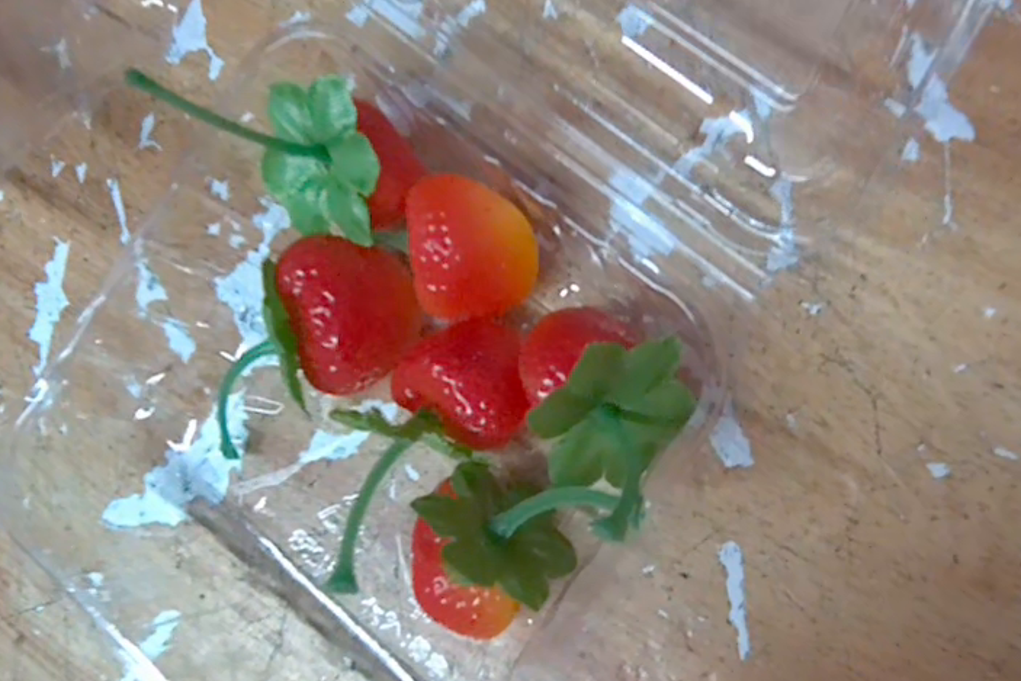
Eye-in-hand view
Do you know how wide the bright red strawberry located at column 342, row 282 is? 2.1 cm
